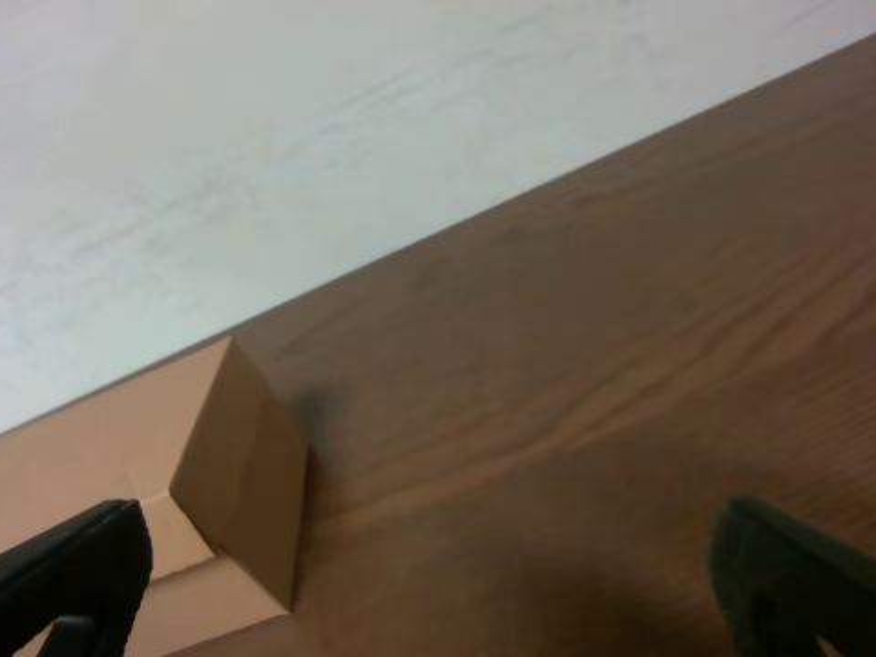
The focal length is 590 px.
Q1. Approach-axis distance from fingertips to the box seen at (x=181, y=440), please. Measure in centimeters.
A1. 16.4 cm forward.

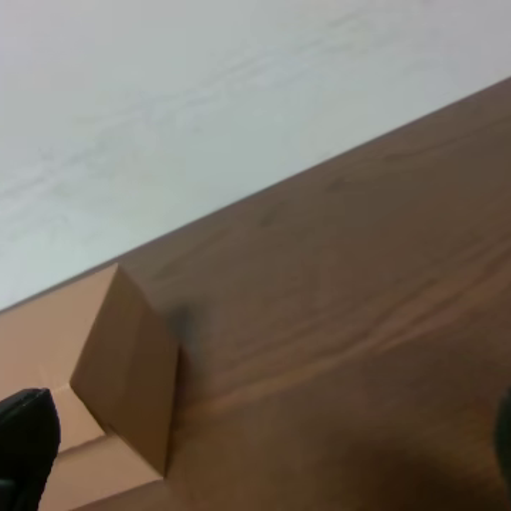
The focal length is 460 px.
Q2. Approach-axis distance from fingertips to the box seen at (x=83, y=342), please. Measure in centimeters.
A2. 16.4 cm forward.

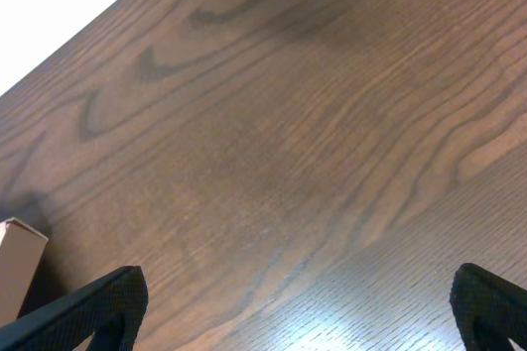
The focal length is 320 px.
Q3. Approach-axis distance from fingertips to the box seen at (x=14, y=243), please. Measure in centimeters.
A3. 17.4 cm forward.

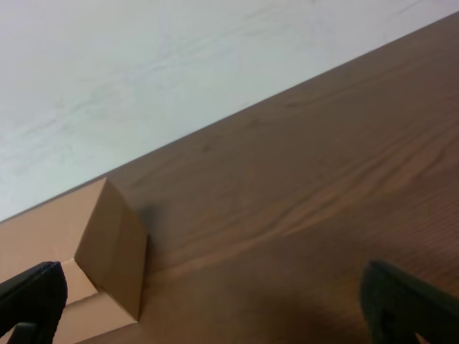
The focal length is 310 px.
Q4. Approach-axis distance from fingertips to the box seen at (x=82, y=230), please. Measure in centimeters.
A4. 16.4 cm forward.

